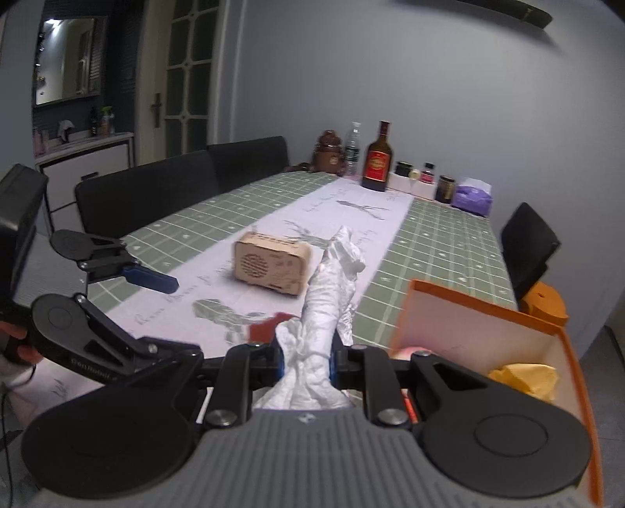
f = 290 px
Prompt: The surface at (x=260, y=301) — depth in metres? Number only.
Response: 0.425

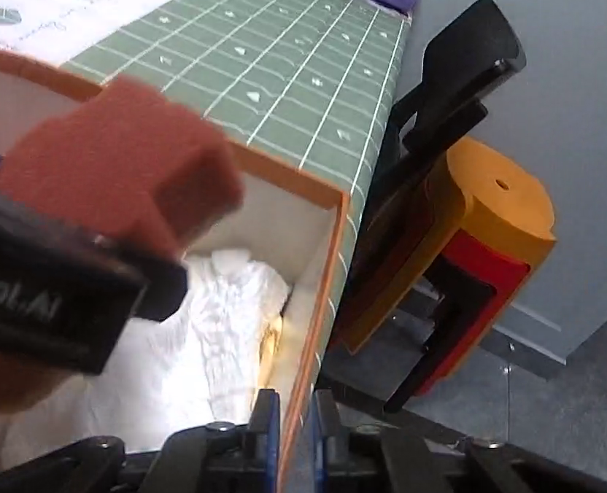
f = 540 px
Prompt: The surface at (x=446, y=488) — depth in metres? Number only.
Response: 0.072

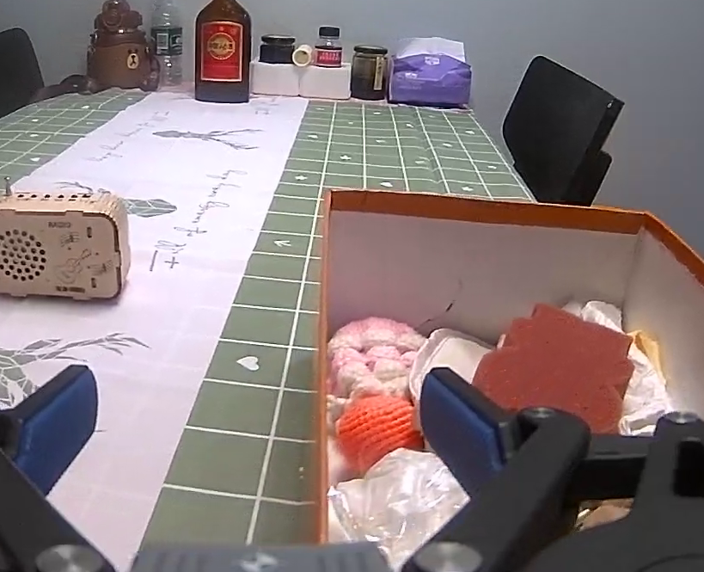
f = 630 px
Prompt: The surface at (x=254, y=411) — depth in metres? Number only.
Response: 0.373

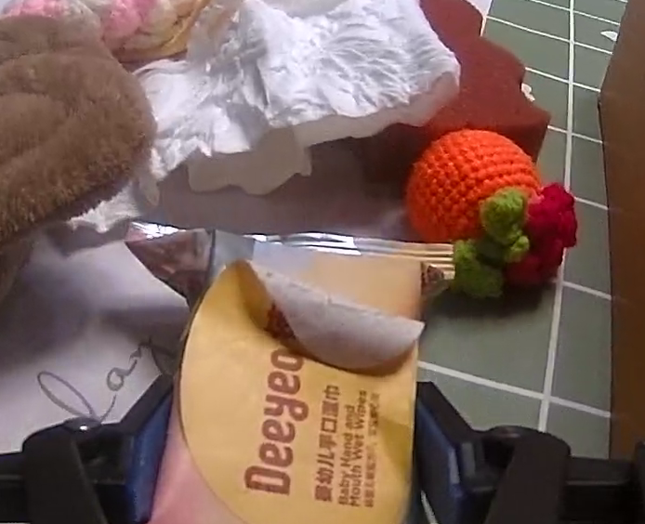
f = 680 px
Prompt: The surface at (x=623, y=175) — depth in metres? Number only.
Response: 0.240

